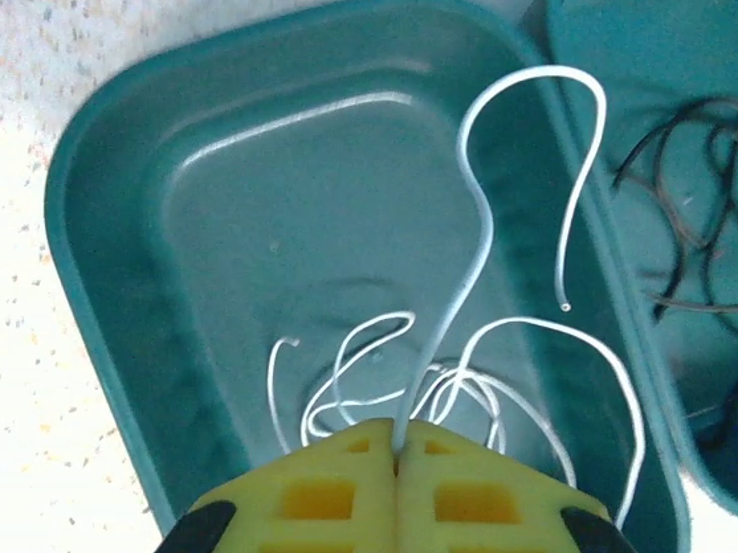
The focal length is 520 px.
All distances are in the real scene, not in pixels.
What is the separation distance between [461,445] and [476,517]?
11 millimetres

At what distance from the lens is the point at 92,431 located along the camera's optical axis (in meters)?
0.215

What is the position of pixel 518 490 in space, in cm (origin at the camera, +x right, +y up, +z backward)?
(2.0, -2.8, -6.7)

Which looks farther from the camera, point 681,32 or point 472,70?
point 681,32

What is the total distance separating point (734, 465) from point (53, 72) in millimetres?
331

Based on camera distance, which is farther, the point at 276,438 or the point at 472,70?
the point at 276,438

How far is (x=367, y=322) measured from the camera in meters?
0.224

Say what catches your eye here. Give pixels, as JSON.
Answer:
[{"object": "thin black cable", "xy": [712, 229]}, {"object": "thin white cable", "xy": [486, 225]}]

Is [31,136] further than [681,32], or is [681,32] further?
[681,32]

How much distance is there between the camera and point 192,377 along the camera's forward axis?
205 mm

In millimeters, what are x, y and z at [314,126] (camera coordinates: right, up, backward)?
(-23, 63, -215)

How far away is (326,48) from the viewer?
0.173 metres

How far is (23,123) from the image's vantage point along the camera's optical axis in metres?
0.206

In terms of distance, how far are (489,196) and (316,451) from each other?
6.70 inches

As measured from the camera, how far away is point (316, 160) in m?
0.217

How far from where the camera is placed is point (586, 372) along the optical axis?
0.669 ft

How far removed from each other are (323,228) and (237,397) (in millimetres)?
79

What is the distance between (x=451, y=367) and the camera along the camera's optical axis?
23.0 cm
